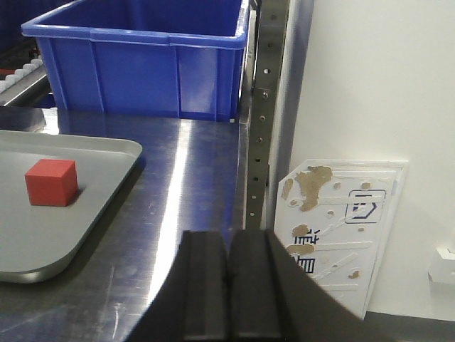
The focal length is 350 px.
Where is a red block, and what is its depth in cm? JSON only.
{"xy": [50, 182], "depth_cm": 34.3}
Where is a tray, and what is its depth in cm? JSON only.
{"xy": [43, 243], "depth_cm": 30.9}
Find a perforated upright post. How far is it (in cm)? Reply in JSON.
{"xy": [263, 107], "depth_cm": 72.3}
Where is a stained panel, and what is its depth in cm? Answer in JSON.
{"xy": [341, 221], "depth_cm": 89.9}
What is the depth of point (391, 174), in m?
0.85
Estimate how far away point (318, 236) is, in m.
0.91
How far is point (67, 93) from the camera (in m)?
0.61
